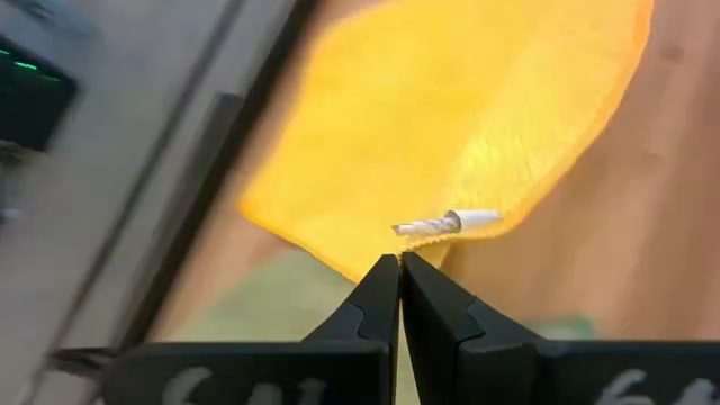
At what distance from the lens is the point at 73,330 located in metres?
1.584

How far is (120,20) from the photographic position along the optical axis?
2198mm

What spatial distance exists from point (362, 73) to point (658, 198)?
0.232 metres

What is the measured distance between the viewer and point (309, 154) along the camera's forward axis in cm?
31.2

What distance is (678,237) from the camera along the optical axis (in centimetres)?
20.6

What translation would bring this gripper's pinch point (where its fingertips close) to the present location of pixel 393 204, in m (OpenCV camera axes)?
(0.012, -0.020, 0.158)

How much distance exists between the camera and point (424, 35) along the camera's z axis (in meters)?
0.304

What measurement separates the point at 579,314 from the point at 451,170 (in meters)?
0.119

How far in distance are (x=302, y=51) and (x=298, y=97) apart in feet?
0.180

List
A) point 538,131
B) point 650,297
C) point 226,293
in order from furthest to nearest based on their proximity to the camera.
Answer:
point 226,293 → point 538,131 → point 650,297

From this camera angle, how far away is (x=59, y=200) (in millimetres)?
1892

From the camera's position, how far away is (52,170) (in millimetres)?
1990

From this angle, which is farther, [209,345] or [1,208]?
[1,208]

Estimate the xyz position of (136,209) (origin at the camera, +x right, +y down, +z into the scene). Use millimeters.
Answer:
(-1037, 17, 1652)

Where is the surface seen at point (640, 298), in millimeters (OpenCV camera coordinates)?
(157, 52, 204)

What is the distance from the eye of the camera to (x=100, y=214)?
1739mm

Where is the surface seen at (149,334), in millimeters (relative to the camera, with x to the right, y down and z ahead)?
(-193, 116, 325)

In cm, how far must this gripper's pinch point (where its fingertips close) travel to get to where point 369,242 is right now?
15.6

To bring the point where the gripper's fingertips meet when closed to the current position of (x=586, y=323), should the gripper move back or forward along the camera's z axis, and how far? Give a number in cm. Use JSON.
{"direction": "forward", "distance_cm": 10.0}

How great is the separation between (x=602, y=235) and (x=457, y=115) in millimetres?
125

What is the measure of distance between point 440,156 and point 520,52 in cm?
9.7

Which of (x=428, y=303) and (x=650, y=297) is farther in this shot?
(x=650, y=297)

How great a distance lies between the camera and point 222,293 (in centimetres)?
31.0

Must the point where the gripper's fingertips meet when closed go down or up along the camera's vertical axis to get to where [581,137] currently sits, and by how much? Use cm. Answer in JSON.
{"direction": "up", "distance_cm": 6.3}

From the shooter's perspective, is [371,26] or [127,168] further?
[127,168]

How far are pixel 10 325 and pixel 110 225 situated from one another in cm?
71.5

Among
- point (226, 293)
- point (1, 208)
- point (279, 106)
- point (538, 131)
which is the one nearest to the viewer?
point (538, 131)
